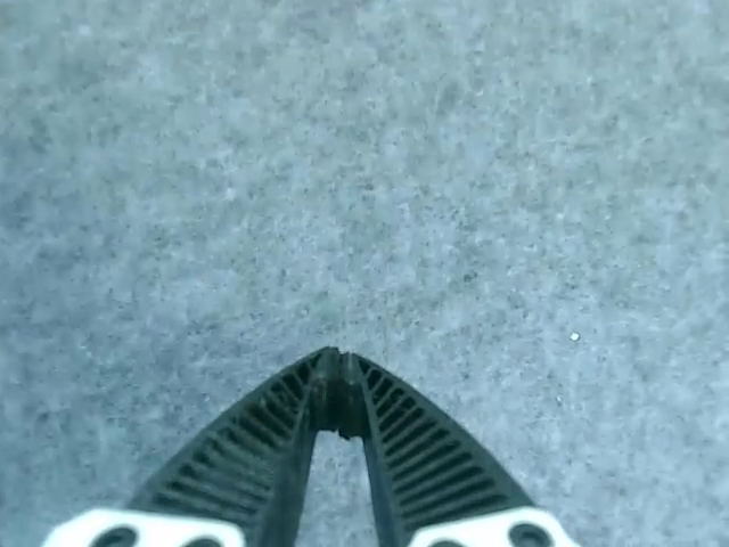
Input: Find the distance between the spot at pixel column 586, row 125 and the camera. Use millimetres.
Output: Somewhere near 152 millimetres.
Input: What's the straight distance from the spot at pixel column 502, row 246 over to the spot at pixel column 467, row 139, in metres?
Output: Around 0.033 metres, point to point.
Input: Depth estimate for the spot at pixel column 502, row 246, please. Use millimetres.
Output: 146 millimetres or so.
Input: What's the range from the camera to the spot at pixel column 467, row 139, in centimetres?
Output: I'd estimate 15.1 centimetres.
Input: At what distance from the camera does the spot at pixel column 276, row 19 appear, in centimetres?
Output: The spot at pixel column 276, row 19 sits about 15.8 centimetres away.
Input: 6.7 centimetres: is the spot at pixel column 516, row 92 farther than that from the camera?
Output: Yep
